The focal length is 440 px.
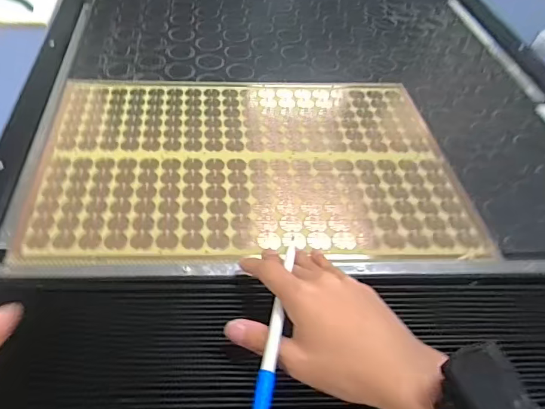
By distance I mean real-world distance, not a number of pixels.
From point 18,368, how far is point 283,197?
30.2 centimetres

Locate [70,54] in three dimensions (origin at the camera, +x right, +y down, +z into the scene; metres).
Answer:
(-0.305, -0.226, 0.616)

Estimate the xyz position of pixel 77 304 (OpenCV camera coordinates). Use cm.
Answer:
(-17.1, 8.8, 36.2)

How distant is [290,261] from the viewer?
38.4cm

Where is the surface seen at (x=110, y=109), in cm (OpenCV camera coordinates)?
(-21.5, -12.5, 54.8)

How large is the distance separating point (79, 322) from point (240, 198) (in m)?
0.209

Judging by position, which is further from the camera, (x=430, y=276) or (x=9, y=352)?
(x=430, y=276)

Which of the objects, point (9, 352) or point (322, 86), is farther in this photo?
point (322, 86)

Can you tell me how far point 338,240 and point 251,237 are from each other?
0.088 m

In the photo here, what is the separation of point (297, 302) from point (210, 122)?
300 mm

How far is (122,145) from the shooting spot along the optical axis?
0.507 m

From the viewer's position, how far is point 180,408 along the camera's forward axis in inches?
13.65

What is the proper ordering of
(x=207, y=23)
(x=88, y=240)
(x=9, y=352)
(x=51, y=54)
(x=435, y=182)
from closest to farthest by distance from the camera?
(x=9, y=352) < (x=88, y=240) < (x=435, y=182) < (x=51, y=54) < (x=207, y=23)

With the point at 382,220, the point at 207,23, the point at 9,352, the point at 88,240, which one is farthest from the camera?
the point at 207,23

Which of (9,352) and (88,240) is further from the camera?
(88,240)

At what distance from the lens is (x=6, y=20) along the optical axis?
0.651 metres

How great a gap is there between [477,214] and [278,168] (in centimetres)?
21.7

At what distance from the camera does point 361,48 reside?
0.722 metres

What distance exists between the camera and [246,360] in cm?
35.9

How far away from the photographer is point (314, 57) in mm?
688

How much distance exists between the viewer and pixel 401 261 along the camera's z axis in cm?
45.3

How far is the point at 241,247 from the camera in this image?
0.435 meters

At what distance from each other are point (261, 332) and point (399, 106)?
15.97 inches
